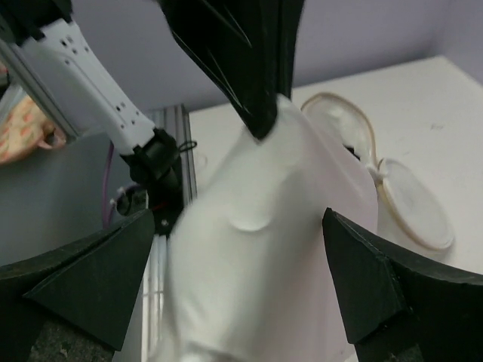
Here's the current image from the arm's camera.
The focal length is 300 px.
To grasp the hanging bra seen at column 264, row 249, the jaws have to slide right.
